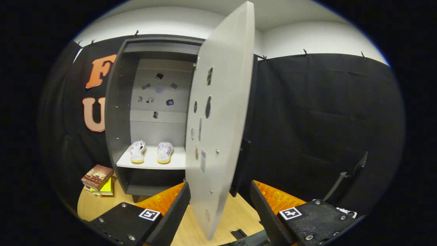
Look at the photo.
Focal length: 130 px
Out of pixel [165, 87] and pixel [224, 215], closest to the camera is pixel [224, 215].
The wooden floor at [241, 217] appears at a camera distance of 45.8 cm.
Of the grey shoe cabinet at [119, 114] and pixel [129, 105], the one in front from the camera's view is the grey shoe cabinet at [119, 114].
Between pixel [137, 58] and pixel [296, 202], the one that lies farther from the camera is pixel [137, 58].
From where the picture was taken, pixel [269, 106] is about 106.6 cm away.
As the crow flies, the wooden floor at [241, 217] to the grey shoe cabinet at [119, 114] is 81.8 cm.
From where the picture was taken, pixel [165, 51] is about 38.2 cm away.
A straight line from pixel [224, 215] to pixel [129, 105] would be 83.2 cm long.
